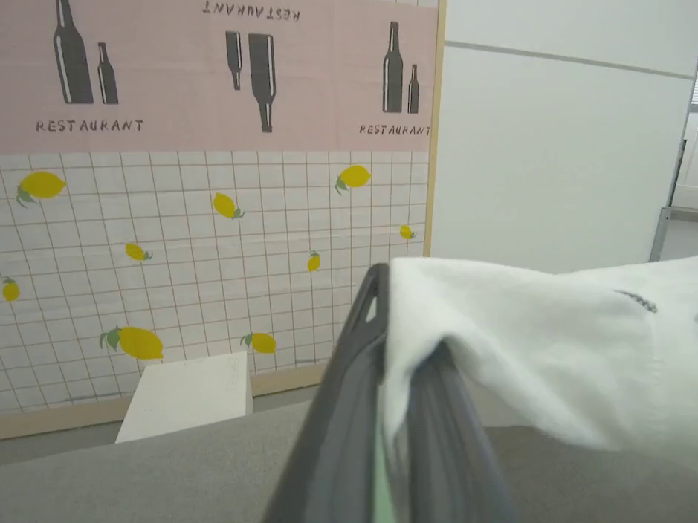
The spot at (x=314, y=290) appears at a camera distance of 89.2 cm.
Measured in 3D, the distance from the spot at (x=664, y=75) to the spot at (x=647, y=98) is 10.6 cm.
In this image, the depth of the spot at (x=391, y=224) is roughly 88.3 cm.
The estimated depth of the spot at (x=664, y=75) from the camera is 115.9 cm.
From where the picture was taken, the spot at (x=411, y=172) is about 85.0 cm away.
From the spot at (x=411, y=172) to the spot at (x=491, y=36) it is 50.3 cm.
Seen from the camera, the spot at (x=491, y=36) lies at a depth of 95.9 cm.
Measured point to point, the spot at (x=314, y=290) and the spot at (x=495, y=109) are 75.4 cm apart.
